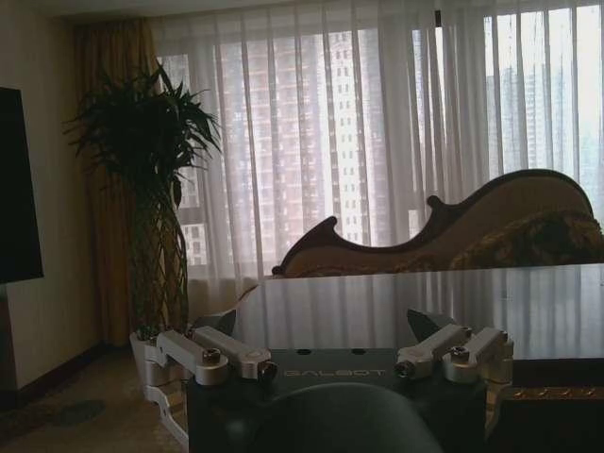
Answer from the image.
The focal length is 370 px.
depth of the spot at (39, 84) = 2.22 m
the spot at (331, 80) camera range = 2.56 m
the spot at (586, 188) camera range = 2.47 m
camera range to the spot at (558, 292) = 0.56 m
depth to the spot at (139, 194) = 1.91 m
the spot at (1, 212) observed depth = 1.74 m
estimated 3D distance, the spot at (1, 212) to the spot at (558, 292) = 2.17 m
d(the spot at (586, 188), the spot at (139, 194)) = 2.81 m
